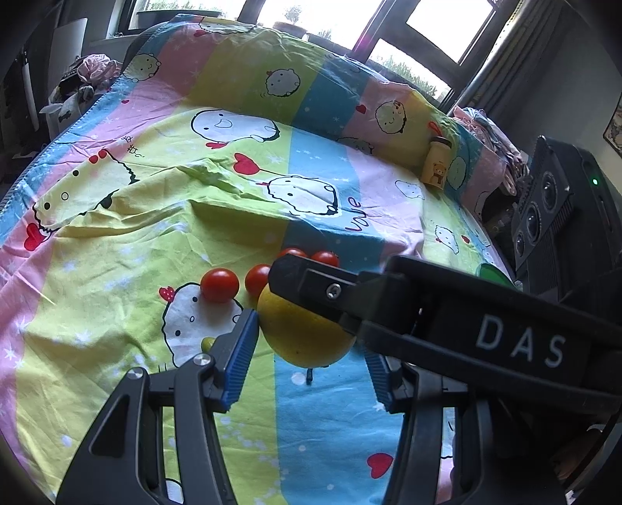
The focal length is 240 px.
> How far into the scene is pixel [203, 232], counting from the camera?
0.200 meters.
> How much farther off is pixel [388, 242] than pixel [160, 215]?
0.094 meters.
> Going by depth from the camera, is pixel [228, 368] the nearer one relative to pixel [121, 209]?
Yes.
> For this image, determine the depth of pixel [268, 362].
0.171 meters.
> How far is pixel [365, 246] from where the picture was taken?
0.269 meters.
